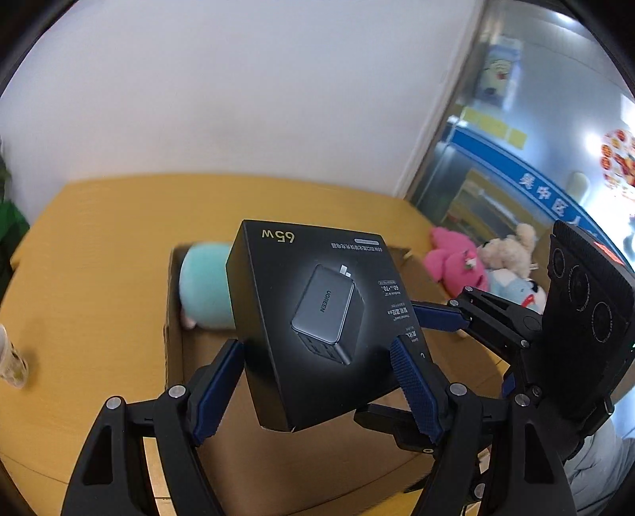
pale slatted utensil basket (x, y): no pale slatted utensil basket in view
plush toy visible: yep
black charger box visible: yep
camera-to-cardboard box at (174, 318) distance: 23.6 cm
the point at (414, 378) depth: 8.7 cm
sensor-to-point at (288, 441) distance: 22.5 cm
